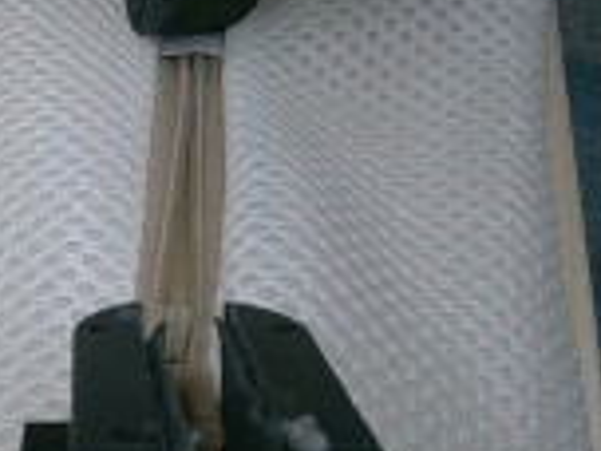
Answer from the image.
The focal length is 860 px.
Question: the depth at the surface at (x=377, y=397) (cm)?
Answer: The camera is 13.2 cm from the surface at (x=377, y=397).

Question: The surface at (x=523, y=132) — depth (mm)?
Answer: Depth: 171 mm.

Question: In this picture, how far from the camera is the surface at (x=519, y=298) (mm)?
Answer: It's 154 mm away.

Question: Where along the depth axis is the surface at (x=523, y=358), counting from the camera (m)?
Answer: Maybe 0.150 m.

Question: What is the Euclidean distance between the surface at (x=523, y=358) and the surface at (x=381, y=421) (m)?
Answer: Approximately 0.034 m.

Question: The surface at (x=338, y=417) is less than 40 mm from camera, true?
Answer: No.

